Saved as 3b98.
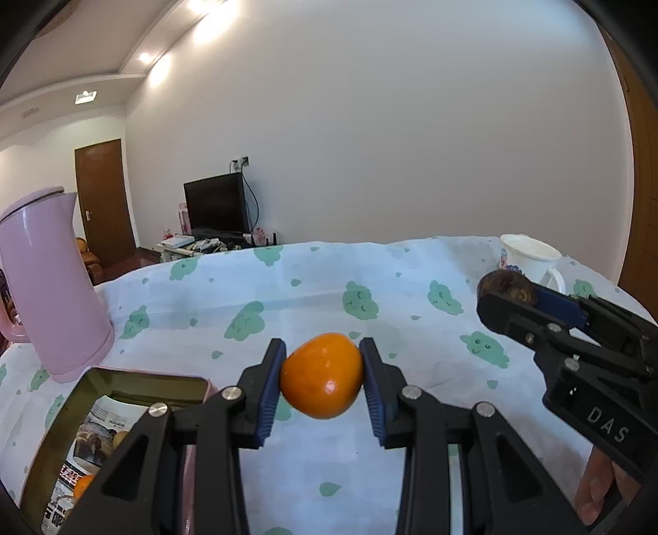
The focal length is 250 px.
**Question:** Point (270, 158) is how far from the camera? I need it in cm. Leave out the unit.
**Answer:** 149.8

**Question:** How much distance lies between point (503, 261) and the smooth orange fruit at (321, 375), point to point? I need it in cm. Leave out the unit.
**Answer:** 31.4

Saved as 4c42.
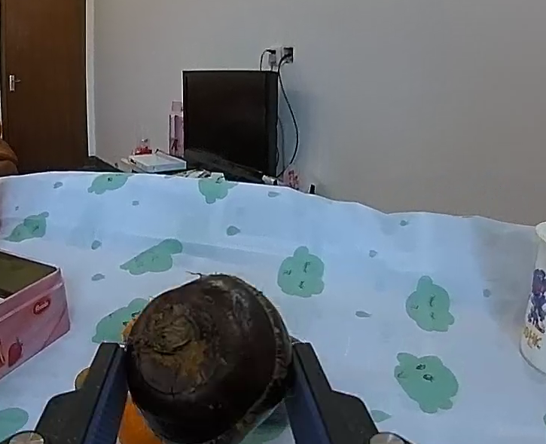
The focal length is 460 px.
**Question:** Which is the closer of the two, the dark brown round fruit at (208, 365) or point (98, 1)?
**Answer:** dark brown round fruit at (208, 365)

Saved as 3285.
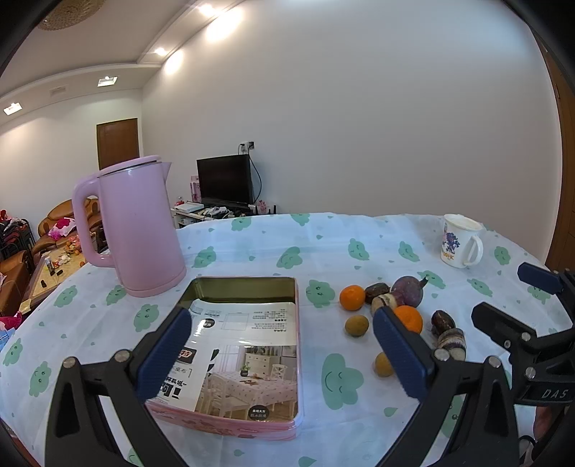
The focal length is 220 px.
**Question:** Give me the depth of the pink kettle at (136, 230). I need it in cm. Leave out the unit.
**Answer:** 29.4

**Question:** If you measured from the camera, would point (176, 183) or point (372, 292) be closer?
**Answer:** point (372, 292)

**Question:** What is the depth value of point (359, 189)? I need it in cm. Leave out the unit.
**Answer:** 138.7

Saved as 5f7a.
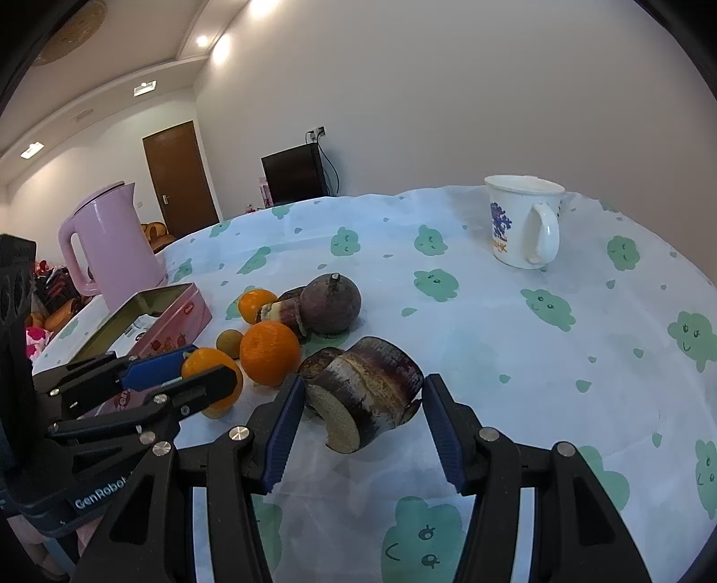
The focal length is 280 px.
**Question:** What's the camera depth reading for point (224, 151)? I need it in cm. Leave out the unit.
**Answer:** 275.4

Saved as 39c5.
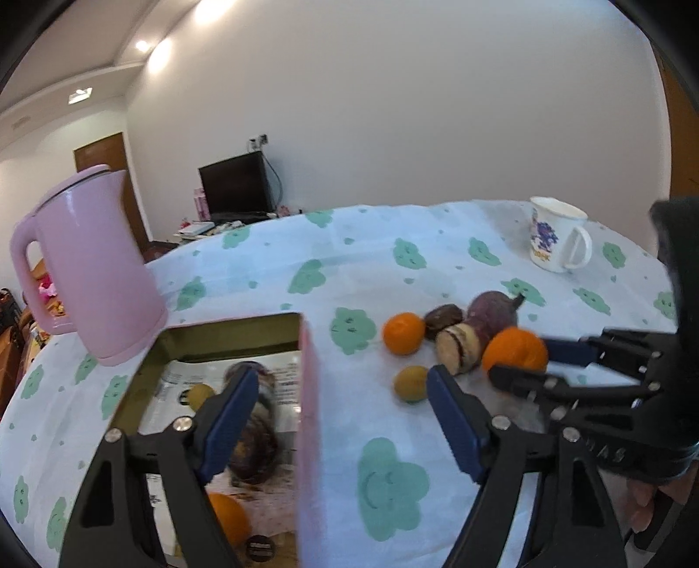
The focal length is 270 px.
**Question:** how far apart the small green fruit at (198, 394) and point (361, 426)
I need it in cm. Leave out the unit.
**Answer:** 12.5

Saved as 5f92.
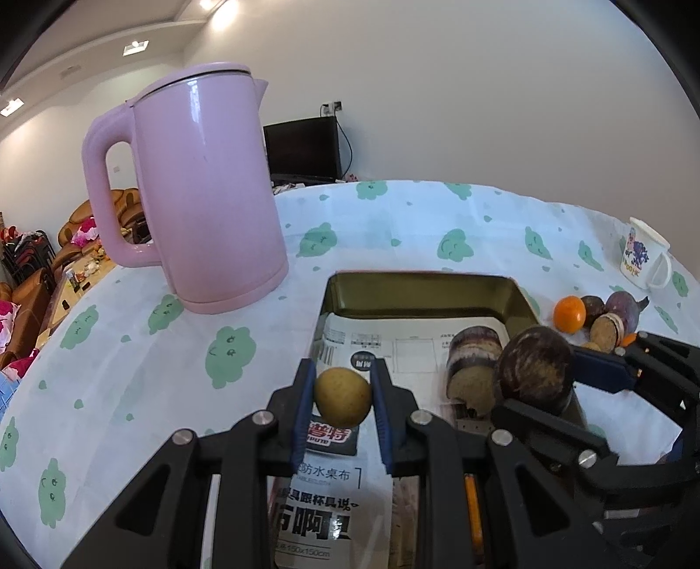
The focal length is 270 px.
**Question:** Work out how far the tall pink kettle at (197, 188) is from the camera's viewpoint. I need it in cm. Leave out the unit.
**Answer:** 18.3

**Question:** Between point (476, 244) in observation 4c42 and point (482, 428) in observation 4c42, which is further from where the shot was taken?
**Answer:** point (476, 244) in observation 4c42

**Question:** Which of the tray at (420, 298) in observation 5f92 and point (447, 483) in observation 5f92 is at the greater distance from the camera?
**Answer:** tray at (420, 298) in observation 5f92

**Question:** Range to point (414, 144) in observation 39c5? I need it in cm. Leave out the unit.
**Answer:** 114.7

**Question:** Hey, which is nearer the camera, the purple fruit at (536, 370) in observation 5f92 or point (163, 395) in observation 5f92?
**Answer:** purple fruit at (536, 370) in observation 5f92

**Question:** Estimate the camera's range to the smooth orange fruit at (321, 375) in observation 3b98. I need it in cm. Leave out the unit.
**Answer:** 9.0

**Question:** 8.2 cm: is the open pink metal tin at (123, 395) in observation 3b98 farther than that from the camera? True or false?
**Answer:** True.

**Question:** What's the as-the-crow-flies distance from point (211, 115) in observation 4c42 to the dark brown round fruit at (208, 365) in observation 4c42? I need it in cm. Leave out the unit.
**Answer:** 219.3

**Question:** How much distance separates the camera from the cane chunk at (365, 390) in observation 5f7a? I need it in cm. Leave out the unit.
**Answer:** 10.2

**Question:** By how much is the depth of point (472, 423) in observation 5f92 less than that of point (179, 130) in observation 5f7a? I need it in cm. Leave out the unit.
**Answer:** 272.6

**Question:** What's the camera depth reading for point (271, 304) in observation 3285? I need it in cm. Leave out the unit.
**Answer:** 30.8

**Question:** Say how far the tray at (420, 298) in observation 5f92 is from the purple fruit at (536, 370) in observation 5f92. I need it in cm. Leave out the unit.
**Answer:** 12.7

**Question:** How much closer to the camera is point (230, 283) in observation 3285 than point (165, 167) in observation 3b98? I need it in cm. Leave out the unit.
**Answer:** 187.6

